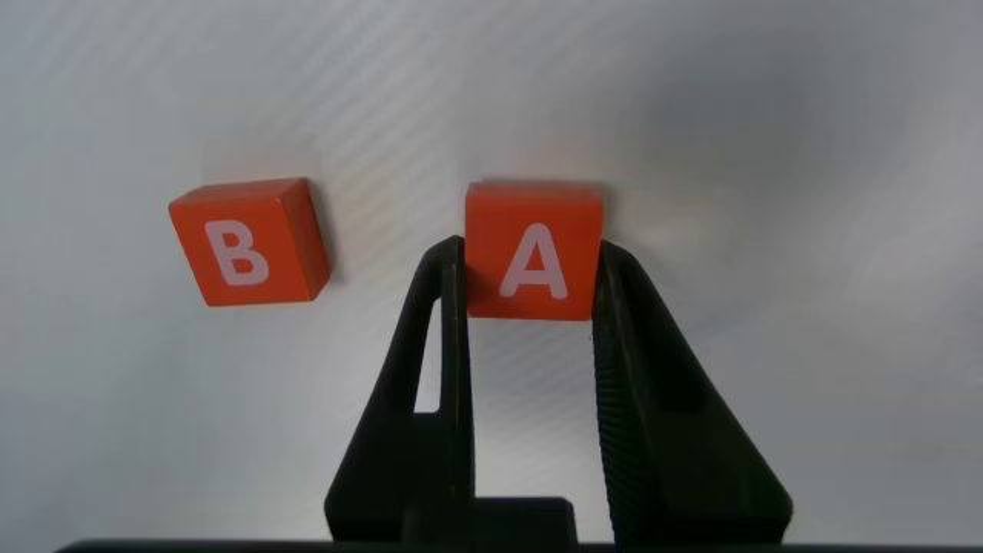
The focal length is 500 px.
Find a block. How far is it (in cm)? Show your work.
Pixel: (243, 221)
Endpoints: (185, 249), (319, 237)
Size in the image = sqrt((319 - 185)^2 + (249 - 237)^2) = 135 px
Real size: about 3.3 cm
Distance = focal length * real size / size in the image = 500 * 3.3 / 135 = 12.2 cm
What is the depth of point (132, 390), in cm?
16.6
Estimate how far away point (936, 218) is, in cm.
12.2
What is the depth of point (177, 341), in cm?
15.6
